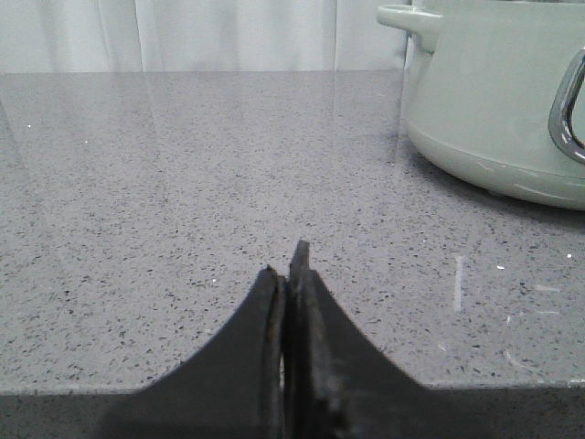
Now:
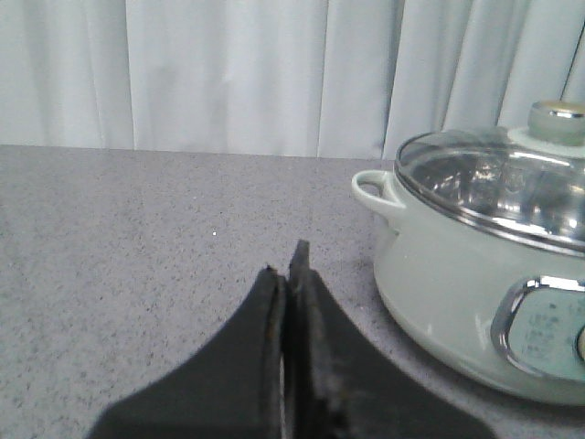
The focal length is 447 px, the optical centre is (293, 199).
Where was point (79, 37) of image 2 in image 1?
out of view
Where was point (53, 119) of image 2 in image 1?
[59, 42]
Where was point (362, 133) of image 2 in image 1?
[381, 39]
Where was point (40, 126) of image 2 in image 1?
[47, 51]
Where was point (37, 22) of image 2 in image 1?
out of view
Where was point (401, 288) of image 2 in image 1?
[439, 114]
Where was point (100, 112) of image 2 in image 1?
[106, 31]
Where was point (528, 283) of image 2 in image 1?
out of view
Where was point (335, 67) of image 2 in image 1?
out of view
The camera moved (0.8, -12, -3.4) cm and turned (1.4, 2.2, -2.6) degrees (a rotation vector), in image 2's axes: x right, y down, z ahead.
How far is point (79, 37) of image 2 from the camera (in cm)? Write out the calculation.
Match in image 1: out of view, so can't triangulate
Depth by eye ≈ 69.6 cm
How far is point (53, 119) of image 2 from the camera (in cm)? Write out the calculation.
Match in image 1: (59, 42)
Lens distortion: small
With the camera's turn undone = (59, 42) rotated by (-1.4, -2.2, 2.6) degrees = (46, 40)
Disparity in y = 40 - 119 = -79 px
Pixels from centre = 40 - 199 = -159 px
Depth = (focal length · move down - pixels from centre · move ahead) / disparity = (447 · (-12) - (-159) · (-3.4)) / (-79) = (-5364 - 540.6) / (-79) = -5904.6 / (-79) = 74.7 cm
